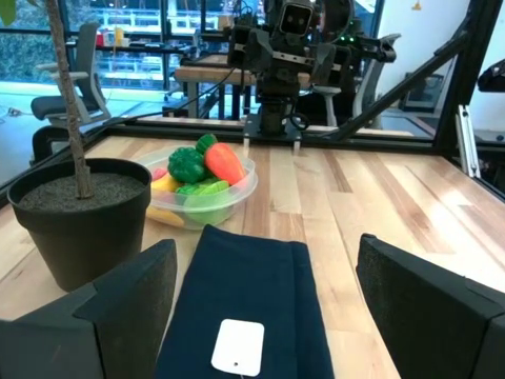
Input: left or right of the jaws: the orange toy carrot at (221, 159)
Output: Looks like left.
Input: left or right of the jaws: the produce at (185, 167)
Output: Looks like left.
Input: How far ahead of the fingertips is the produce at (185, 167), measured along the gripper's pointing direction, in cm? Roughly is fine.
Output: Around 33 cm to go.
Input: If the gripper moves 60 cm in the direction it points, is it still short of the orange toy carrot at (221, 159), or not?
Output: no
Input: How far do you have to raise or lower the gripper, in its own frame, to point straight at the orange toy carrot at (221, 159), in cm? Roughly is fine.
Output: Shift 6 cm down.
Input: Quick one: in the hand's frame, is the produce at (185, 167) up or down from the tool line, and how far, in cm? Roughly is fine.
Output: It's 6 cm down.
